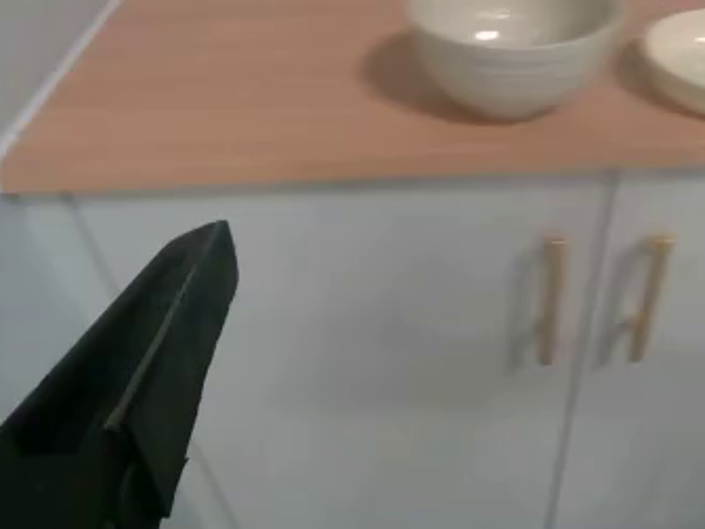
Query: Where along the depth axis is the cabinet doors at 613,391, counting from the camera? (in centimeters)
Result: Around 58.2 centimeters.
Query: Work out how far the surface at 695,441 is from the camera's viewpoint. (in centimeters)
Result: Around 63.0 centimeters.
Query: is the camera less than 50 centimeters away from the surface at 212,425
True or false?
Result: False.
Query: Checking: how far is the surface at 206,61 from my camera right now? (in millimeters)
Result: Around 535 millimeters.
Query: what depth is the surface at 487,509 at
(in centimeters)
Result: Around 75.7 centimeters.
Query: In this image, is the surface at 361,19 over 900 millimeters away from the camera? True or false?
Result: False.
